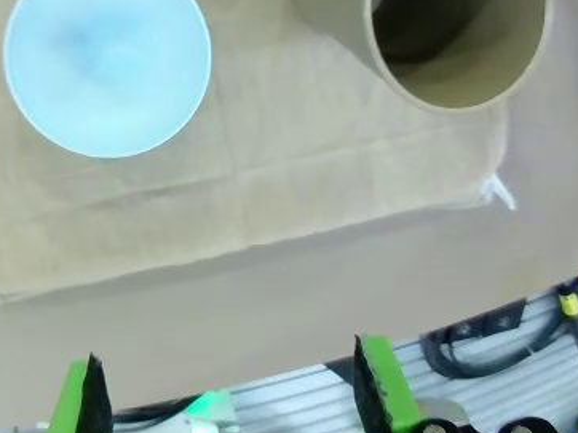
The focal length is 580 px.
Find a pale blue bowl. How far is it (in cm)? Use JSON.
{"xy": [106, 35], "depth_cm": 33.2}
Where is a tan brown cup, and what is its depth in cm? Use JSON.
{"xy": [481, 66], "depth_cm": 24.4}
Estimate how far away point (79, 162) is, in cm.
38.0
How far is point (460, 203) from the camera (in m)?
0.426
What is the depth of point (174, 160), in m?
0.386
